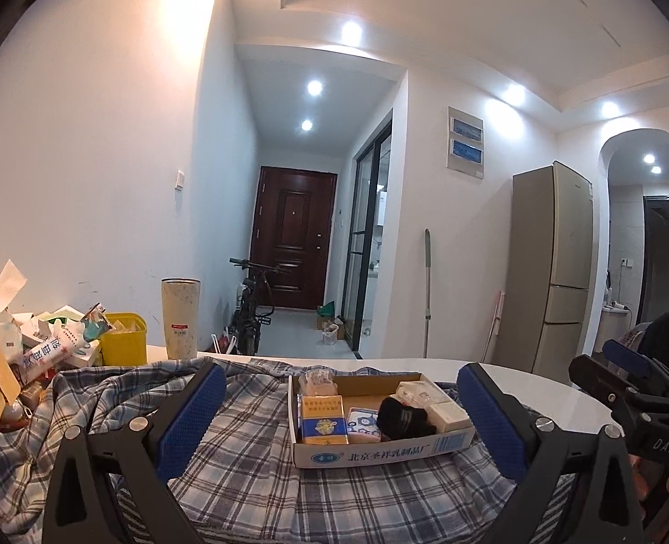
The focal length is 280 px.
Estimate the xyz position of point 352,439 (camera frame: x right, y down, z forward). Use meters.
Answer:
(0.022, 0.212, 0.307)

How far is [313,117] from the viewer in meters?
2.836

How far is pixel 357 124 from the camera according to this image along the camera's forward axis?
289.6 centimetres

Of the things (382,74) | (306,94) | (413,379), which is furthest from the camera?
(306,94)

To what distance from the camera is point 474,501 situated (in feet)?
0.635

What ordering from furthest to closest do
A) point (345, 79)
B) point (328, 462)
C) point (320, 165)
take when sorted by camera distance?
point (320, 165), point (345, 79), point (328, 462)

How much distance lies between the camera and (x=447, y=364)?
65.7 cm

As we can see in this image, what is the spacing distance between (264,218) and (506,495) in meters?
4.326

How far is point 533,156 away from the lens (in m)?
1.823

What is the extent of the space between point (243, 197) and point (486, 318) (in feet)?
9.300

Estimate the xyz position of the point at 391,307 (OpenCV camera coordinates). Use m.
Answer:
(0.358, 0.222, 1.710)

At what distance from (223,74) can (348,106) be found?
1.420 metres

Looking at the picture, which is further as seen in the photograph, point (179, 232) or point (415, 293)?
point (415, 293)

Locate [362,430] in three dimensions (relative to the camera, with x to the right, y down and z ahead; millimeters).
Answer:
(35, 204, 316)

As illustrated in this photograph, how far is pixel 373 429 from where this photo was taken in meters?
0.320

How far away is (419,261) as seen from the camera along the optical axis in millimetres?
1718

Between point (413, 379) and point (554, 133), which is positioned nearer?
point (413, 379)

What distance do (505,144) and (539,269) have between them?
1.044 m

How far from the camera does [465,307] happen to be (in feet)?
5.889

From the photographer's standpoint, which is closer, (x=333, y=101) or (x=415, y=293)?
(x=415, y=293)

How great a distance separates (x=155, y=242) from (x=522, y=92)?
108.61 inches

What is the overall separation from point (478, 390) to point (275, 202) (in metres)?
4.368

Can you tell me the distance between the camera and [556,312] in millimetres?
1382
